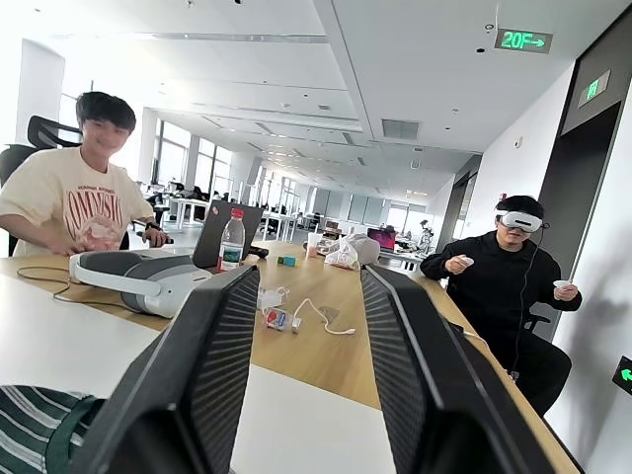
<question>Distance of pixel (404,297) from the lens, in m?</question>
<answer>0.07 metres</answer>
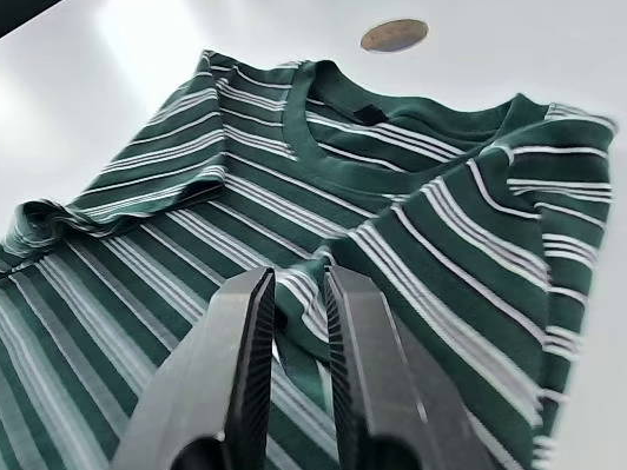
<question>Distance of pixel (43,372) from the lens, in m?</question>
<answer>0.17 metres</answer>
